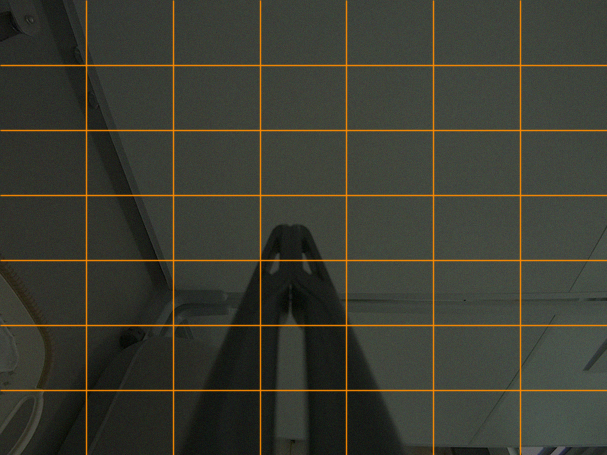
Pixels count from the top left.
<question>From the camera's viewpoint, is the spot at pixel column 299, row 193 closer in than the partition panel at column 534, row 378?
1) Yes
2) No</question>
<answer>1</answer>
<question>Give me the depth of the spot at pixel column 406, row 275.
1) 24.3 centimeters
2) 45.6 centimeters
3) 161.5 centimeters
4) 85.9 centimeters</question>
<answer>4</answer>
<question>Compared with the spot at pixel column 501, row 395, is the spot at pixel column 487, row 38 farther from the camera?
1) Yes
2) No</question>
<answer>2</answer>
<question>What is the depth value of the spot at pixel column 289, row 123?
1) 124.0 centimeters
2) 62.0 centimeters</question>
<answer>2</answer>
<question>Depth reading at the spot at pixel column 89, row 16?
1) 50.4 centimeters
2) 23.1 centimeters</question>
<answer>1</answer>
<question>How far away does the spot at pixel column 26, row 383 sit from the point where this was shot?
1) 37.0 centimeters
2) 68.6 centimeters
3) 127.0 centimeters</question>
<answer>1</answer>
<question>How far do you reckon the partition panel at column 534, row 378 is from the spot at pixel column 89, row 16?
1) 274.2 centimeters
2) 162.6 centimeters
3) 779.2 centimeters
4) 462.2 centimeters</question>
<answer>2</answer>
